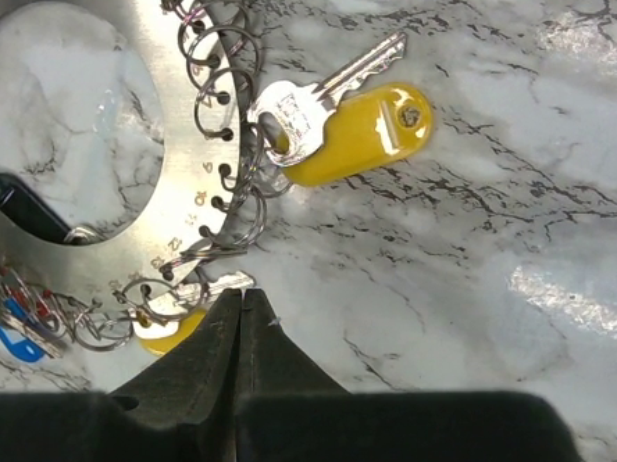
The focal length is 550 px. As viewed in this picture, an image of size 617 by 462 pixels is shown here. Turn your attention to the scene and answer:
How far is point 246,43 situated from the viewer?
16.8cm

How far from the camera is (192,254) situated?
18.8cm

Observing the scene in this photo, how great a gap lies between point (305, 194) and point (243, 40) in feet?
0.171

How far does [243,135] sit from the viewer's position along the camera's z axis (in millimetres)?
177

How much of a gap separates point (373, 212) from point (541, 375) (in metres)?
0.075

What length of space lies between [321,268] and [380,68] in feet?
0.221

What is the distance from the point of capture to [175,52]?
6.69 inches

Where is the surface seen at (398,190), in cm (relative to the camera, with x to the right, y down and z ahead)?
(2.7, -1.2, 17.1)

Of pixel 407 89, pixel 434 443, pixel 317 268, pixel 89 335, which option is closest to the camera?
pixel 434 443

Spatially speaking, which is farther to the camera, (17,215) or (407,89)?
(17,215)

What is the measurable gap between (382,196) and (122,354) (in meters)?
0.127

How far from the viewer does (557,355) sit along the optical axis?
17.6cm

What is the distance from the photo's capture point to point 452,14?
5.98 inches

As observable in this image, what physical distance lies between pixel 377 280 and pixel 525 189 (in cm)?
5.3

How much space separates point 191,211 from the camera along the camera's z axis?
0.184m

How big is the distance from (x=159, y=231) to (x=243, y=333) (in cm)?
9.3

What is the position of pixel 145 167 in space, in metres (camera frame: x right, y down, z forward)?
(-0.058, -0.023, 0.190)

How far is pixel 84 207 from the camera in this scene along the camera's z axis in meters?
0.203

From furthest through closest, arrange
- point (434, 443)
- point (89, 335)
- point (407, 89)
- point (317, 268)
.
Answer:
point (89, 335)
point (317, 268)
point (407, 89)
point (434, 443)

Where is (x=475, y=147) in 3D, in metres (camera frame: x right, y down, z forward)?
(0.048, -0.024, 0.162)

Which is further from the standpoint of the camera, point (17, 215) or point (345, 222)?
point (17, 215)

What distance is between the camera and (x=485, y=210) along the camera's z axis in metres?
0.167

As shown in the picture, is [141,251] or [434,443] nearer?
[434,443]
